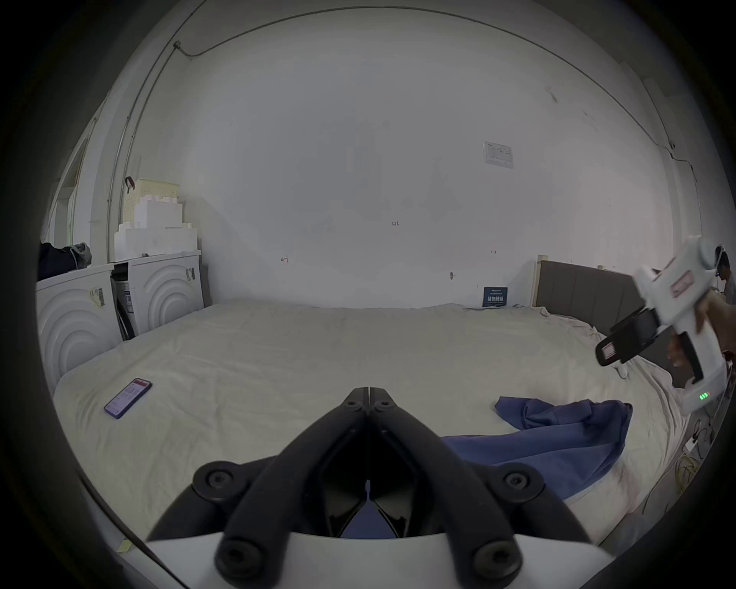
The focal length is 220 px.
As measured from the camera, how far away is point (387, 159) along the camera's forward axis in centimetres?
106.2

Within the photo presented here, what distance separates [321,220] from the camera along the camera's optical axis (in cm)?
115.3

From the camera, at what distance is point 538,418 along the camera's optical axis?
296 millimetres

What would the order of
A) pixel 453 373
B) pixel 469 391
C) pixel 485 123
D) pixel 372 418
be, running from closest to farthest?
1. pixel 372 418
2. pixel 469 391
3. pixel 453 373
4. pixel 485 123

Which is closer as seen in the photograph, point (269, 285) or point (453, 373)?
point (453, 373)

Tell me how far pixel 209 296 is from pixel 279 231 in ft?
2.384

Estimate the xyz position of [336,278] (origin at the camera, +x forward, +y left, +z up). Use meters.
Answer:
(1.217, 0.183, 0.095)

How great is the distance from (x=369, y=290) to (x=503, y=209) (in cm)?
95.6

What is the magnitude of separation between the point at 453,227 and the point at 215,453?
4.347 feet

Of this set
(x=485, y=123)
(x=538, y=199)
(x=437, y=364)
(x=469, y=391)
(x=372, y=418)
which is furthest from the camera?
(x=538, y=199)

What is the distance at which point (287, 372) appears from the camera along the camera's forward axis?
0.513m

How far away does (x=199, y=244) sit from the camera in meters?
1.207

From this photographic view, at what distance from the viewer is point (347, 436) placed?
0.233 feet

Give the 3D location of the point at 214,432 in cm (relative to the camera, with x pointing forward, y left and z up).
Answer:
(28.5, 28.7, -25.6)

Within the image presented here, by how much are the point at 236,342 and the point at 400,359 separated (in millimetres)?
551

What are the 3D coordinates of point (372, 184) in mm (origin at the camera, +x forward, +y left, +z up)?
(1099, -20, 610)

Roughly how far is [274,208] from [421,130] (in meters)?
0.980

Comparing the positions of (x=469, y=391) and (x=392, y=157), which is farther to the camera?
(x=392, y=157)

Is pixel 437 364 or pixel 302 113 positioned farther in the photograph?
pixel 302 113

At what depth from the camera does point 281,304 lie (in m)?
1.159

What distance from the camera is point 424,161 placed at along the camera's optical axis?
1.054 m

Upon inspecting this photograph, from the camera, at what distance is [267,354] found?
59.6 cm

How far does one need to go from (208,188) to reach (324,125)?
894mm
